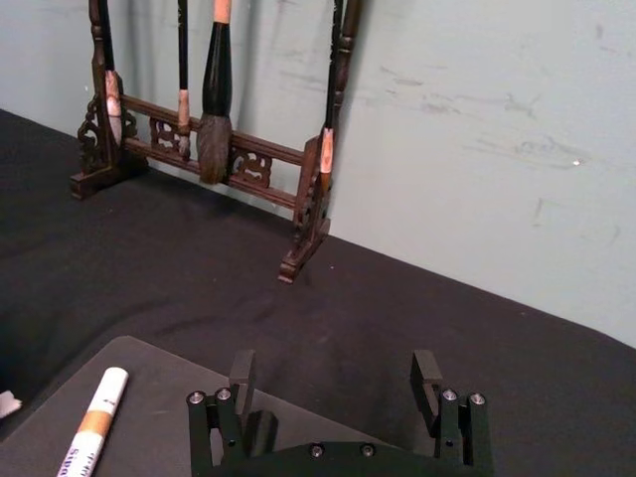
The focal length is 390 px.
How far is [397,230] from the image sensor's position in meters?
0.403

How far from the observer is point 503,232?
0.359 metres

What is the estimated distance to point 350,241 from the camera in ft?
1.417

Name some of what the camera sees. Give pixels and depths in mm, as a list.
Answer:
- mat (150, 393): 251 mm
- white marker (92, 422): 218 mm

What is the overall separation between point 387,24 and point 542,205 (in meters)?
0.201

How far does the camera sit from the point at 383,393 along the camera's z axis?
279 millimetres

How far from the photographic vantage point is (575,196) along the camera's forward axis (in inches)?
12.58

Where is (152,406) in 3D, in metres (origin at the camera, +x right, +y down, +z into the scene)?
(-0.102, 0.105, 0.243)

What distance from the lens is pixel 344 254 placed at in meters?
0.412

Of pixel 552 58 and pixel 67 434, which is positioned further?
pixel 552 58

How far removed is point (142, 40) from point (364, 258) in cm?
34.3

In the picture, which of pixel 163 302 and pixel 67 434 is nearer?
pixel 67 434

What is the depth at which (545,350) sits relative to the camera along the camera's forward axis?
33.6 centimetres

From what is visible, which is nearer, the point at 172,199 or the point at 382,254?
the point at 382,254

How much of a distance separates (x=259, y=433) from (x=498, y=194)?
0.274 meters

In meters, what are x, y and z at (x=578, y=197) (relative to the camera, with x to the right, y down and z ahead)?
(0.217, -0.034, 0.319)

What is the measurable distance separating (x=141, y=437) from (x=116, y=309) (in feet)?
0.370

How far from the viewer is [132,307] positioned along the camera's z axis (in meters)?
0.309
